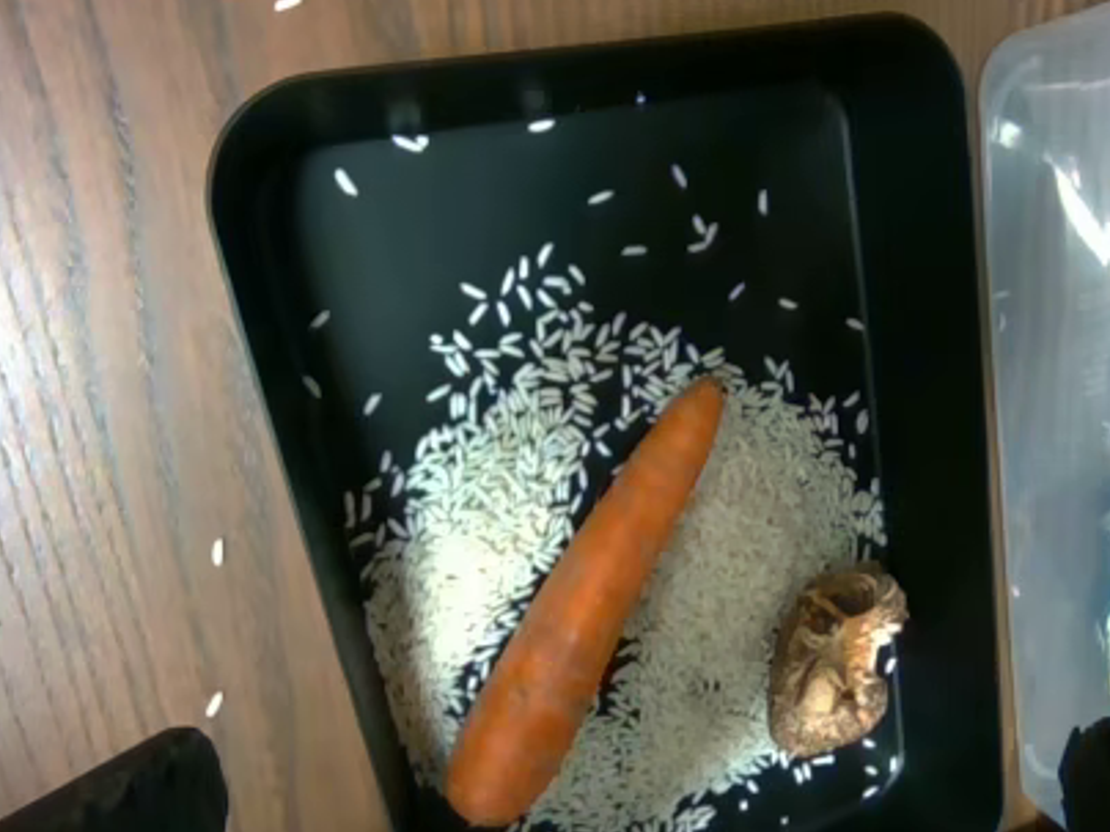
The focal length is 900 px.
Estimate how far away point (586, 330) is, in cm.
24.4
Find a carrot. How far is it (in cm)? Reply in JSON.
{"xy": [539, 690], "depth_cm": 23.5}
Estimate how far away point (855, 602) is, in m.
0.280
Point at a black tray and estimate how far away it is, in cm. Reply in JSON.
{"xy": [809, 111], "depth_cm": 25.7}
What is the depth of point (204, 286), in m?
0.207
